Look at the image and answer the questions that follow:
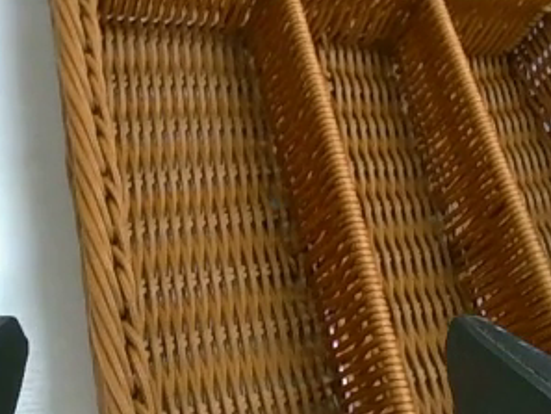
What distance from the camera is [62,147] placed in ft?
1.06

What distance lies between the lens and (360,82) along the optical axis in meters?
0.40

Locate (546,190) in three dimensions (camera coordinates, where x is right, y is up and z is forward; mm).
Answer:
(151, 9, 409)

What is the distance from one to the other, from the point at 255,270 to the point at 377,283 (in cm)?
6.6

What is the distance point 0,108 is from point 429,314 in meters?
0.22

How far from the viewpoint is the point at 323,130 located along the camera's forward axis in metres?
0.30

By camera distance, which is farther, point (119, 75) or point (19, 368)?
point (119, 75)

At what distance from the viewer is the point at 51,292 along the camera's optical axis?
0.29 m

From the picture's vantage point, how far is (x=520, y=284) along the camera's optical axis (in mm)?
321

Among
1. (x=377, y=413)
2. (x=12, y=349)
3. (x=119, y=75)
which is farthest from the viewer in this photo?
(x=119, y=75)

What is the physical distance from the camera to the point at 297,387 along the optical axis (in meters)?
0.30

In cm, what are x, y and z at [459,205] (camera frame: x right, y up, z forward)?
(9.0, 0.1, 36.0)

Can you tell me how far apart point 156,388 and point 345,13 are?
0.22 m

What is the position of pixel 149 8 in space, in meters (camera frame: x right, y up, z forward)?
(-0.060, 0.094, 0.349)

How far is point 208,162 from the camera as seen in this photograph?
1.111 ft

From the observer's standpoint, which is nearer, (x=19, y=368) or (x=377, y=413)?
(x=19, y=368)

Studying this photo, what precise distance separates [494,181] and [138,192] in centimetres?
16.1

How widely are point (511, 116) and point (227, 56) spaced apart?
17.2 cm

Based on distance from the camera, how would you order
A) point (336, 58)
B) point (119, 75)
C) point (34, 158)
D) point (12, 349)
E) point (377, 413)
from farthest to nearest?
point (336, 58) → point (119, 75) → point (34, 158) → point (377, 413) → point (12, 349)

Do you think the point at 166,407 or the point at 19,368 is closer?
the point at 19,368

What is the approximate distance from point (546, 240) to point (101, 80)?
0.25 meters

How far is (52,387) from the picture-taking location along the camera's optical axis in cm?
27.3

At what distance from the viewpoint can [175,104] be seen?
1.144ft
